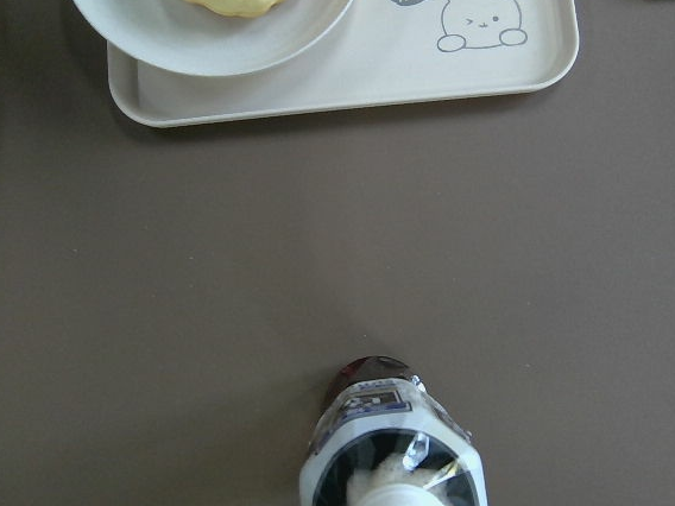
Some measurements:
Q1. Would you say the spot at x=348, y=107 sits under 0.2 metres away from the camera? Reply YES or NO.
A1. NO

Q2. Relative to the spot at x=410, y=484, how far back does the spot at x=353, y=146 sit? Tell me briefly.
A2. Around 0.198 metres, I think.

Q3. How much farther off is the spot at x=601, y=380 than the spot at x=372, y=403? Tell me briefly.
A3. Something like 0.139 metres.

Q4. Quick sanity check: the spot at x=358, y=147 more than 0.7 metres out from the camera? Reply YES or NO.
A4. NO

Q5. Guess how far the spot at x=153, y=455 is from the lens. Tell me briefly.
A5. Maybe 0.348 metres.

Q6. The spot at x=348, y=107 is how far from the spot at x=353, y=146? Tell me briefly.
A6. Just about 0.025 metres.

